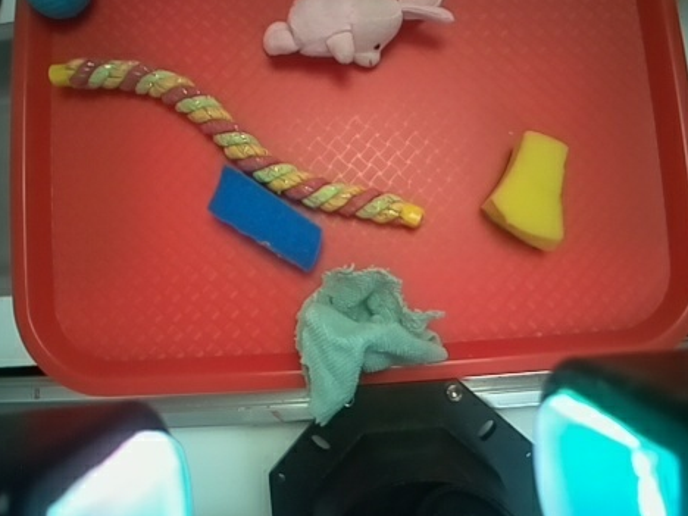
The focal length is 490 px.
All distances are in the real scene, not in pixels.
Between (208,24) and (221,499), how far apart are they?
29.7 cm

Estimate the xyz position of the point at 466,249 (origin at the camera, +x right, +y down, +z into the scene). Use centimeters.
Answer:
(7.4, -0.5, 29.2)

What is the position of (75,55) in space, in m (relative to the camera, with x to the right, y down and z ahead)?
(-0.174, -0.131, 0.310)

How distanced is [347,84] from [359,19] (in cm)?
3.8

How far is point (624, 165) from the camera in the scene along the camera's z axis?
29.0 centimetres

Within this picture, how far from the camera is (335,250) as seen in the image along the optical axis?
0.966 feet

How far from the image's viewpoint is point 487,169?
29.4 cm

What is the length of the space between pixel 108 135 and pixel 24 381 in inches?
6.51

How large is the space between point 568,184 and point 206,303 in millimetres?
233

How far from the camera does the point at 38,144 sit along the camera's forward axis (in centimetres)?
30.2

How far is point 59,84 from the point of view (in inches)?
11.95

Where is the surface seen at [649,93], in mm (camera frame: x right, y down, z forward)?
(195, -106, 294)

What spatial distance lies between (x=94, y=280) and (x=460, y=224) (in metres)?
0.23

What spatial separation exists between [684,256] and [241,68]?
0.975ft

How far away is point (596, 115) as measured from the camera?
0.958 feet

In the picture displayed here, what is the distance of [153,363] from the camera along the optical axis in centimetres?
29.1

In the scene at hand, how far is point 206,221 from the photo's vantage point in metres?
0.30

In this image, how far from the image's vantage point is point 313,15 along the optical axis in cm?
28.3
